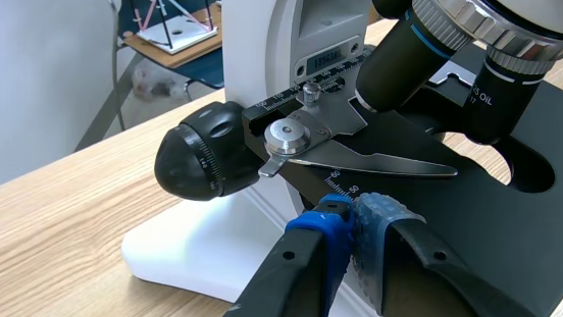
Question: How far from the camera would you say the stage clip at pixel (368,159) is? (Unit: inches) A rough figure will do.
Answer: approx. 6 in

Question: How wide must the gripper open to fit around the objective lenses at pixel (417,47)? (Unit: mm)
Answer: approx. 20 mm

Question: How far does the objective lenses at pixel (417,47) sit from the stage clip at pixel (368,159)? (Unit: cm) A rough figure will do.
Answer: approx. 4 cm

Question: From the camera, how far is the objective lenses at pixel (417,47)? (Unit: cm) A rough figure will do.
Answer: approx. 13 cm

